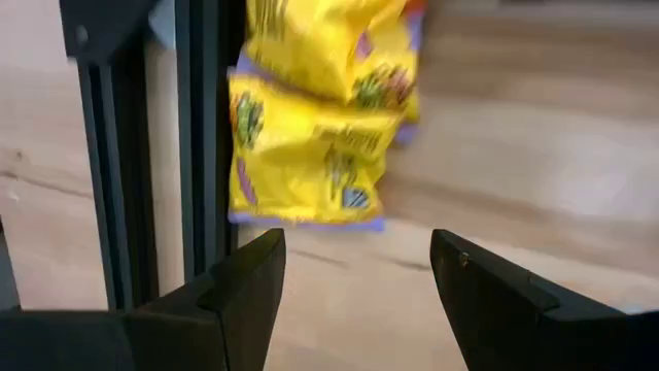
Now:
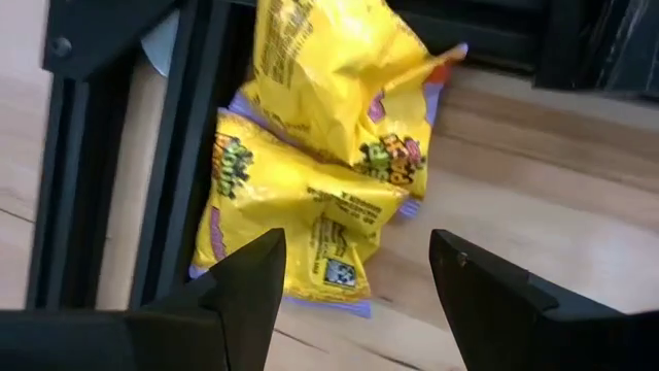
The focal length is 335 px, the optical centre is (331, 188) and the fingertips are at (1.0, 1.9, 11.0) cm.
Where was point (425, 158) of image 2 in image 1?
[416, 81]
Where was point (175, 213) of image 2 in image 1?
[207, 169]
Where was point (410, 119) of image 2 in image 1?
[396, 48]
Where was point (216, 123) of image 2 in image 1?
[227, 83]
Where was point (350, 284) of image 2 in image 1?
[364, 205]
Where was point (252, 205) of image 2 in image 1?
[269, 151]
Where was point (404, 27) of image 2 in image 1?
out of view
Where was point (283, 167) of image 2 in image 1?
[290, 114]
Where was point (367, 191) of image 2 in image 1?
[364, 124]
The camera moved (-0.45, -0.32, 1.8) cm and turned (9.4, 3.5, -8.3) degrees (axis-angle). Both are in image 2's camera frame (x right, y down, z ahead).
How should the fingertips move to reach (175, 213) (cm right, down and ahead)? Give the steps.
Match in image 1: (207, 169)
Lens distortion: small
Corrected for the turn = (207, 169) rotated by (-9.4, -3.5, 8.3) degrees = (183, 204)
Parallax in y = 204 − 213 = -9 px, too small to triangulate
Depth by eye ≈ 12.9 cm
Right of the camera = (x − centre x) × depth / focal length = (175 − 331) × 12.9 / 335 = -6.0 cm
Down from the camera = (y − centre y) × depth / focal length = (213 − 188) × 12.9 / 335 = 1.0 cm
From the fingertips = (right, down, depth) − fingertips = (-6.0, 1.0, 12.9) − (1.0, 1.9, 11.0) = (-7.0, -0.9, 1.9) cm
Would closing now pinch that exact spot? no
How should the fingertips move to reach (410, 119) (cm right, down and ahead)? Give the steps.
Match in image 1: (396, 48)
Lens distortion: small
Corrected for the turn = (396, 48) rotated by (-9.4, -3.5, 8.3) degrees = (387, 118)
Parallax in x = 387 − 410 = -23 px
Pixels from centre = 387 − 331 = 56 px
Depth = (focal length × move right − pixels from centre × move ahead) / parallax = (335 × (-0.45) − 56 × 1.8) / (-23) = (-150.75 − 100.8) / (-23) = -251.55 / (-23) = 10.9 cm
Right of the camera = (x − centre x) × depth / focal length = (410 − 331) × 10.9 / 335 = 2.6 cm
Down from the camera = (y − centre y) × depth / focal length = (119 − 188) × 10.9 / 335 = -2.2 cm
From the fingertips = (right, down, depth) − fingertips = (2.6, -2.2, 10.9) − (1.0, 1.9, 11.0) = (1.6, -4.1, -0.1) cm
Would closing now pinch that exact spot? no
